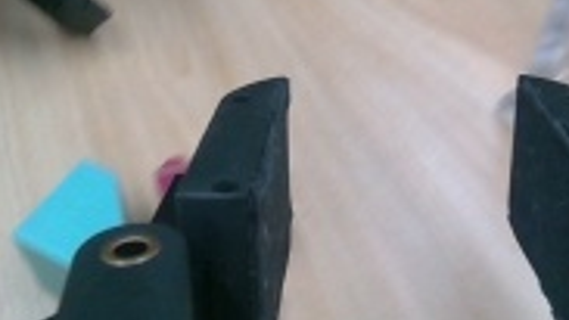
Euclidean pixel (486, 17)–pixel (41, 54) (cm): 20.0
pixel (41, 54) z distance from camera (cm): 29.8
distance from pixel (73, 4) to pixel (116, 128) (cm): 5.7
point-to-point distance pixel (197, 35)–pixel (315, 215) (cm): 10.8
camera range to pixel (144, 35) (cm): 30.4
pixel (73, 4) distance to camera (cm): 28.1
